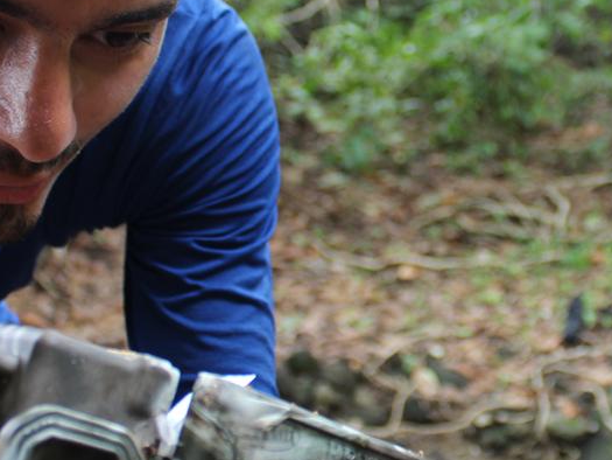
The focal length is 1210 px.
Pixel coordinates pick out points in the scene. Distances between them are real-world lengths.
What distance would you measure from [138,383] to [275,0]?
22.8ft

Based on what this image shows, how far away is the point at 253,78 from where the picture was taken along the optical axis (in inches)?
80.2

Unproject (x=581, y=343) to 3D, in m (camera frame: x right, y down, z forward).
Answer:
(1.51, 0.62, 6.61)

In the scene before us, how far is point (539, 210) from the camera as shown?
8.85 metres

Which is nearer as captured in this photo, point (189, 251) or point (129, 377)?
point (129, 377)

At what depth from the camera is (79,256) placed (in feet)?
24.1

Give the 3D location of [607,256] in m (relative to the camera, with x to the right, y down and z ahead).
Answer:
(2.01, 0.18, 8.00)

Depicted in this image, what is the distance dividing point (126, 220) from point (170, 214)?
0.12 meters

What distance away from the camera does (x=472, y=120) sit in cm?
992

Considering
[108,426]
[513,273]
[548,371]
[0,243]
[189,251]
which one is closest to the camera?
[108,426]

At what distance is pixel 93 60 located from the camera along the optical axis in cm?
138

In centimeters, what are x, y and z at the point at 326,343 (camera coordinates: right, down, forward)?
(12, 62, 670)

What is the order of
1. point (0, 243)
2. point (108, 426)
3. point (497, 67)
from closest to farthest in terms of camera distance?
point (108, 426) < point (0, 243) < point (497, 67)

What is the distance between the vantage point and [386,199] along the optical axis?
9.17m

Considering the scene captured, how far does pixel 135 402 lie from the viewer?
3.28 ft

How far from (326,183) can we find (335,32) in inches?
44.6

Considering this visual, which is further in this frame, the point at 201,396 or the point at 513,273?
the point at 513,273

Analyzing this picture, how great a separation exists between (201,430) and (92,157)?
3.21 ft

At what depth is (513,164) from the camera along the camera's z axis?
967 cm

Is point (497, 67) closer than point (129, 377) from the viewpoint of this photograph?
No

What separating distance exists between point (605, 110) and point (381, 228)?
10.2ft

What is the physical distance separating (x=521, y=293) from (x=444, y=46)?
2.36 m

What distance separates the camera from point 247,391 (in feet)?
3.34
